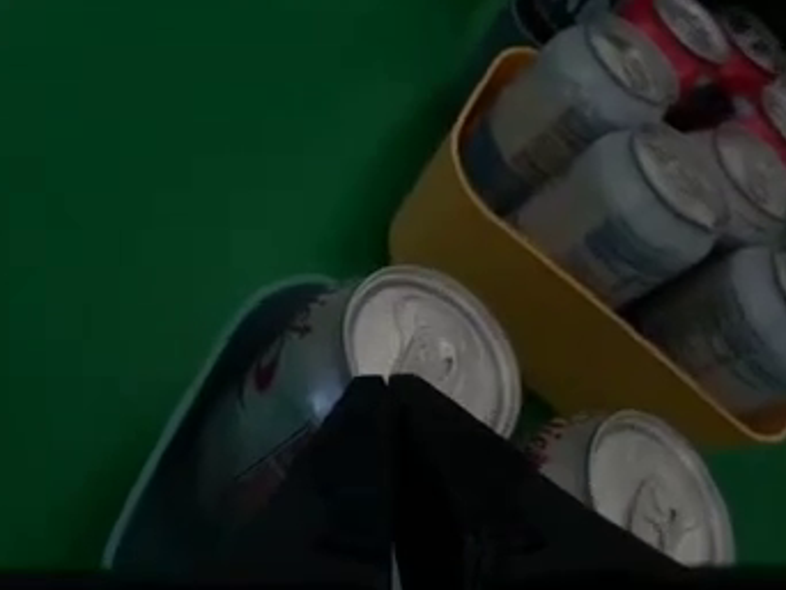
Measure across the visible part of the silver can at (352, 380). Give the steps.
Physical size ≈ 9.4 cm
Opposite edges: (202, 425), (504, 335)
Size in pixels = √((504 - 202)² + (425 - 335)²) = 315 px
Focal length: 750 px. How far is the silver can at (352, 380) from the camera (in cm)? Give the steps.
Distance from the camera = focal length · physical size / size in pixels = 750 · 9.4 / 315 = 22.4 cm
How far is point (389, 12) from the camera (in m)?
0.507
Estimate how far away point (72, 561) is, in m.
0.243
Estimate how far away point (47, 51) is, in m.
0.350
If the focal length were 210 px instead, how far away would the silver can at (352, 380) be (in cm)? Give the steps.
Distance from the camera = focal length · physical size / size in pixels = 210 · 9.4 / 315 = 6.3 cm
